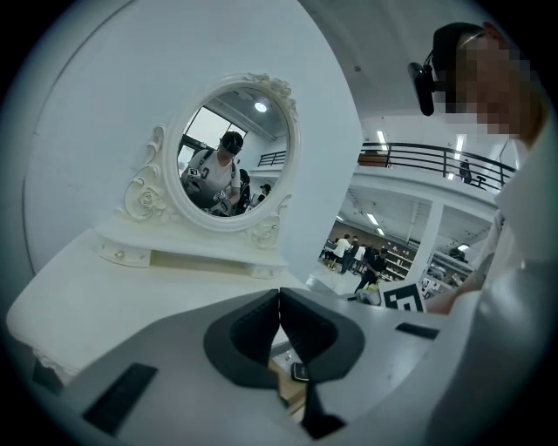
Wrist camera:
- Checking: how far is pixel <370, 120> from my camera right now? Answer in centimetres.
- The z-distance from the camera to pixel <370, 120> is 295.9 cm.
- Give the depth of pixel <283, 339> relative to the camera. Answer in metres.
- Looking through the camera, pixel <283, 339> is about 0.286 m away.
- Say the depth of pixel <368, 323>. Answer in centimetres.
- The camera is separated from pixel <368, 323> by 4.9 cm.
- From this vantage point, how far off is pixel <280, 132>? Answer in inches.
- Measured from the camera, pixel <280, 132> is 21.7 in away.
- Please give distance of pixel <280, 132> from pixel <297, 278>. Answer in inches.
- As the crow flies, pixel <280, 132> to pixel <297, 278> is 38.2 in.
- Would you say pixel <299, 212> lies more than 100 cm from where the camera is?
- No.
